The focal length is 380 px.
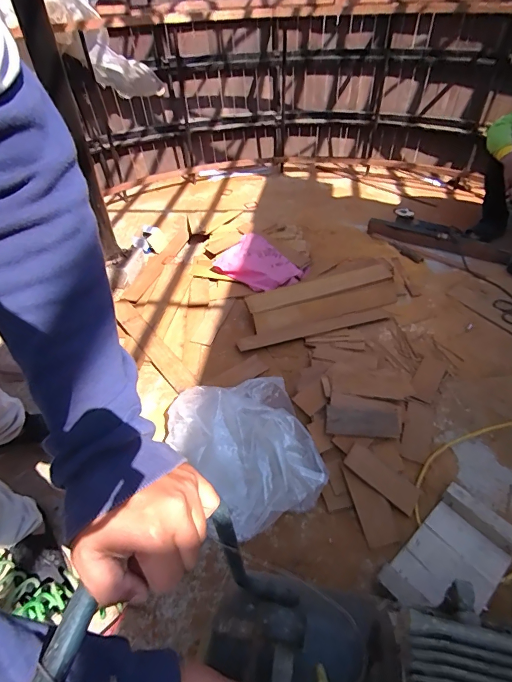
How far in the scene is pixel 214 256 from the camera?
66.99 inches

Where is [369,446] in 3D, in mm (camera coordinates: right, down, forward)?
(297, 275, 980)

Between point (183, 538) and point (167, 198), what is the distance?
8.100 feet

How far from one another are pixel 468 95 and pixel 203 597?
2.856 m

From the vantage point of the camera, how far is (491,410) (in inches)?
45.27

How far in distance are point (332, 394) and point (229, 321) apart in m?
0.558

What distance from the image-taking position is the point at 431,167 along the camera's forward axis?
242.2 cm

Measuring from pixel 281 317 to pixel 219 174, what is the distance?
160.4 centimetres

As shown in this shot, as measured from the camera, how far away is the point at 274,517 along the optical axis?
920mm

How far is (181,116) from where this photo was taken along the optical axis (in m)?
2.467

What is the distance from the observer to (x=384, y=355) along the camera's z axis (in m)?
1.342

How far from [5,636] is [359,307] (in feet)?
4.571

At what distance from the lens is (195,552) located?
0.288 metres

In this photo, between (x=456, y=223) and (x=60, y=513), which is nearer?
(x=60, y=513)

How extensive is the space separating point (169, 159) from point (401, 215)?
156.6 cm

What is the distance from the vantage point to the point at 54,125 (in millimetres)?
260

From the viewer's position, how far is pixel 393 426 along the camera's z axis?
3.341 ft

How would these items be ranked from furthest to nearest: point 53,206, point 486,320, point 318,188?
point 318,188
point 486,320
point 53,206

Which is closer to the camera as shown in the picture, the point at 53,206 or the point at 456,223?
the point at 53,206

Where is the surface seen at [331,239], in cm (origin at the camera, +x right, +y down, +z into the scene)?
(41.0, -55.4, 204.4)

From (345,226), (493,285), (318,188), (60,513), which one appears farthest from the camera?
(318,188)

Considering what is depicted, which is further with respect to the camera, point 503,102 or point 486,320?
point 503,102

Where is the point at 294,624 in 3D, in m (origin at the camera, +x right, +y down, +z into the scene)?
(0.040, 0.291, 0.386)
